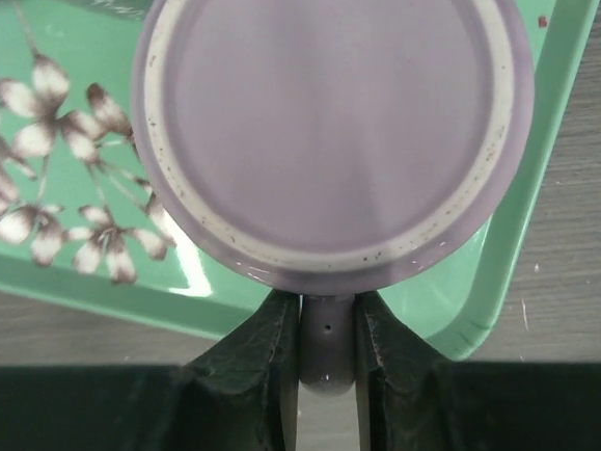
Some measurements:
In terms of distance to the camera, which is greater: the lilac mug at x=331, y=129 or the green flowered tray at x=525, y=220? The green flowered tray
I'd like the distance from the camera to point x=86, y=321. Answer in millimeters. 249 mm
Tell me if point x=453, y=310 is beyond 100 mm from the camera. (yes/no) Yes
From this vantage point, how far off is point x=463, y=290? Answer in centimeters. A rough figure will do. 21 cm
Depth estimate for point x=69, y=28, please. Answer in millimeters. 213 mm
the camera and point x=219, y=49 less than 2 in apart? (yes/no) No
